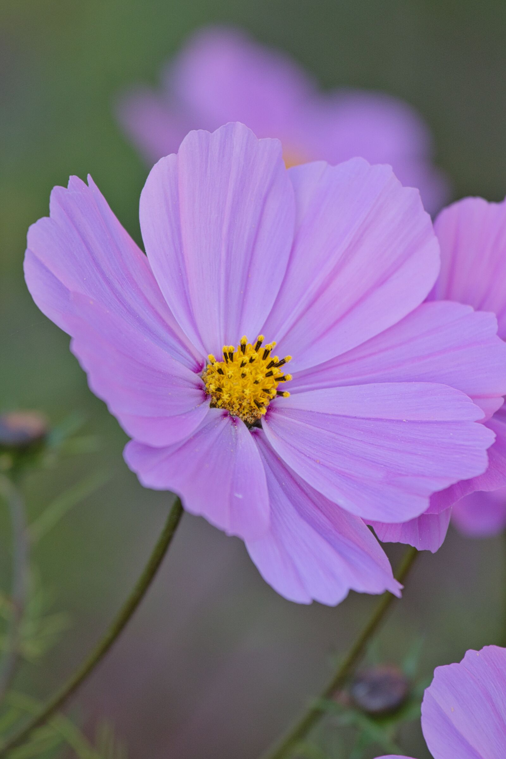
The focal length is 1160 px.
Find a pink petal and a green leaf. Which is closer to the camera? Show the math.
Pink petal: pixel (220, 233), depth ≈ 14.9 cm
Green leaf: pixel (65, 505), depth ≈ 18.5 cm
Depths: 14.9 < 18.5
Closer to the camera: pink petal
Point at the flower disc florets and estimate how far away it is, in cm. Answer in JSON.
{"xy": [246, 379], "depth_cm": 15.0}
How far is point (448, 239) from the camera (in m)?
0.15
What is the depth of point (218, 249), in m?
0.15
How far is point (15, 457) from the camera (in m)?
0.17
